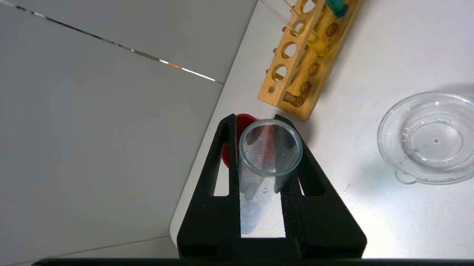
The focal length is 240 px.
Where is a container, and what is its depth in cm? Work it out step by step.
Location: (381, 147)
Endpoints: (425, 92), (425, 183)
Size in the image = 183 - 92 = 91 px
Physical size ~ 9.8 cm
Depth = focal length * physical size / size in the image = 240 * 9.8 / 91 = 25.8 cm
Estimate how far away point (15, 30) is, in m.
0.288
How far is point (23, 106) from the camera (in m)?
0.323
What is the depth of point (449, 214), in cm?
23.2
